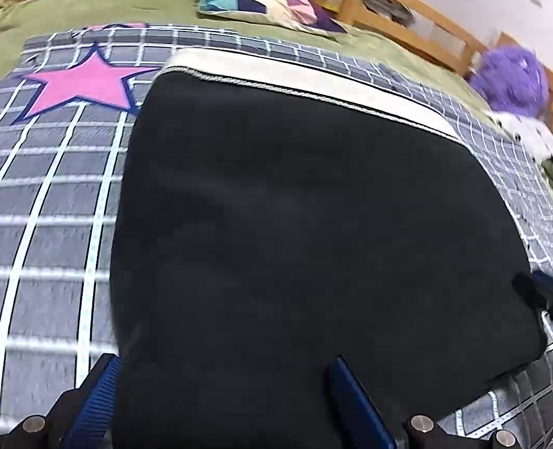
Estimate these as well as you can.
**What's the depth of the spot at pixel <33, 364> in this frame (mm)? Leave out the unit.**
102

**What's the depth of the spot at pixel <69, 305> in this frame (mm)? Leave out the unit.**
128

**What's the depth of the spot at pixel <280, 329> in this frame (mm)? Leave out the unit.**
116

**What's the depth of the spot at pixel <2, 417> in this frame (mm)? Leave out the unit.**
80

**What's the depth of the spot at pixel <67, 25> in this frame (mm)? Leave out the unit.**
456

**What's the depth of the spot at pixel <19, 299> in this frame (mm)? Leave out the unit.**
119

